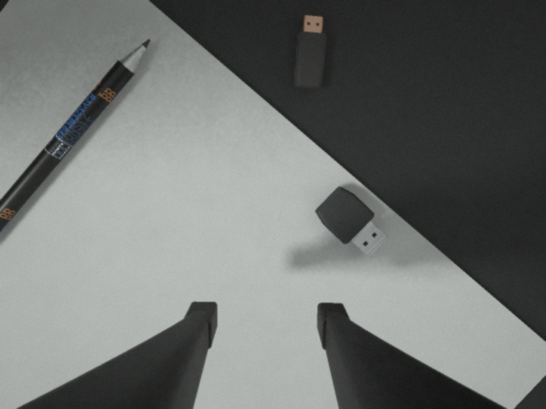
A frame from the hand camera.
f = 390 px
the pen located at x=69, y=134 observed depth = 15.6 cm
Distance (the plug located at x=351, y=221, the point at x=186, y=177) = 7.3 cm
depth reading for the plug located at x=351, y=221 = 16.5 cm
camera depth of the point at x=505, y=405 = 19.1 cm
camera range to the point at x=517, y=58 = 17.0 cm
distance from camera to the point at x=392, y=248 = 17.7 cm
3D distance between the pen located at x=69, y=134 and the point at x=392, y=248 = 14.5 cm
